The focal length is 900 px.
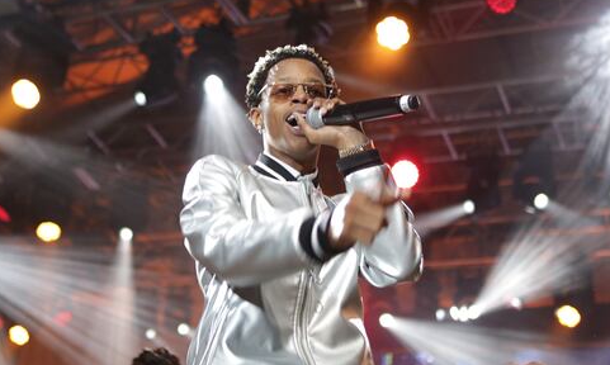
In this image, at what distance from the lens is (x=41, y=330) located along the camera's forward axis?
12.8 meters

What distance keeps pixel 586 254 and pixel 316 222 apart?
1024cm

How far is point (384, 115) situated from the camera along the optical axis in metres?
2.24

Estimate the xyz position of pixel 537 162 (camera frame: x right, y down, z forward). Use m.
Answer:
(2.45, -0.21, 9.49)

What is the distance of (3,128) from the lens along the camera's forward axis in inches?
397

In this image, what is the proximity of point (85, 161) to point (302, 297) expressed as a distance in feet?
29.5

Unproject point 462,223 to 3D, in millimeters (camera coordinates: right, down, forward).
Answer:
(1945, 510, 11145)

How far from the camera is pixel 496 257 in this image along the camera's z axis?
38.7 feet

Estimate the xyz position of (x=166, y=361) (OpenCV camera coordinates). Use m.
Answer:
(-0.69, 0.90, 4.57)

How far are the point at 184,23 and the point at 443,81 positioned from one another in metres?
2.95

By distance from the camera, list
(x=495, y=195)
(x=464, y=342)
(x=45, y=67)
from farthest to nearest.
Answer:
1. (x=464, y=342)
2. (x=495, y=195)
3. (x=45, y=67)

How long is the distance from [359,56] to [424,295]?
12.7 ft

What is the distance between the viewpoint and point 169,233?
12571mm

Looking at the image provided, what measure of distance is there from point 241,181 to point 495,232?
10.1m

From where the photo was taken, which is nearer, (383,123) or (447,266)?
(383,123)

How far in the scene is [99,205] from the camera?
37.3ft

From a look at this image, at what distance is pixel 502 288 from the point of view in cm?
1159

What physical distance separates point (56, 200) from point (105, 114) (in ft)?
4.59

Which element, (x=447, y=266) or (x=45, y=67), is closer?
(x=45, y=67)

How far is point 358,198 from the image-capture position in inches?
67.1

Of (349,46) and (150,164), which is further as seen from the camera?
(150,164)

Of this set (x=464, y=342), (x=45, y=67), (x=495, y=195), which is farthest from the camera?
(x=464, y=342)

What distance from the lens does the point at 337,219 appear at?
1712 mm
